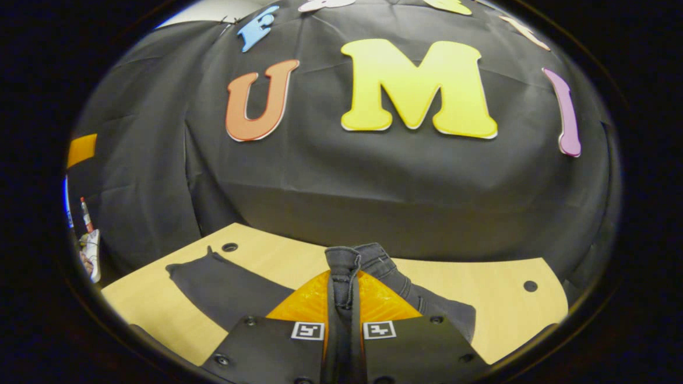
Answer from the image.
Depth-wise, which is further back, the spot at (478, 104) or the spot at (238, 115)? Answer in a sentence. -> The farther one is the spot at (238, 115).
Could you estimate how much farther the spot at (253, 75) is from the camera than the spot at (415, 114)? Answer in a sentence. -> The gap is 149 millimeters.
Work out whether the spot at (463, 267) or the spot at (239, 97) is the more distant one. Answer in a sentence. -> The farther one is the spot at (239, 97).
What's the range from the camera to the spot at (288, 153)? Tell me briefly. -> Somewhere near 519 millimeters.
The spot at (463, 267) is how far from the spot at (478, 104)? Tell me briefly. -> Looks like 499 millimeters.
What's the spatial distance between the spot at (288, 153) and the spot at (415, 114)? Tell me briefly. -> Approximately 366 millimeters.
